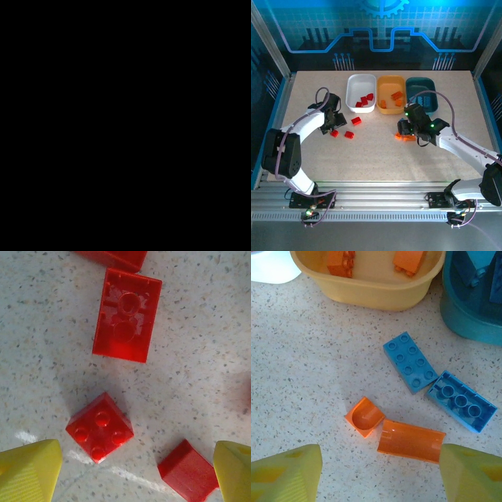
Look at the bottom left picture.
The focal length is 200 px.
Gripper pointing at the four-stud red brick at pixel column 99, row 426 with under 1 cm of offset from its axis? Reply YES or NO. NO
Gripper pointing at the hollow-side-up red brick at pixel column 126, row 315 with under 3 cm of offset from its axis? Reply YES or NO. NO
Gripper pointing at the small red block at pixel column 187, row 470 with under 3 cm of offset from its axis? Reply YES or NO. NO
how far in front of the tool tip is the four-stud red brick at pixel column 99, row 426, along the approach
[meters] 0.030
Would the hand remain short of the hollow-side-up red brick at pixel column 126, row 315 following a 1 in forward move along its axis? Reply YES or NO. YES
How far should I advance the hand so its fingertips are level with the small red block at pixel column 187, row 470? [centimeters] 3.1
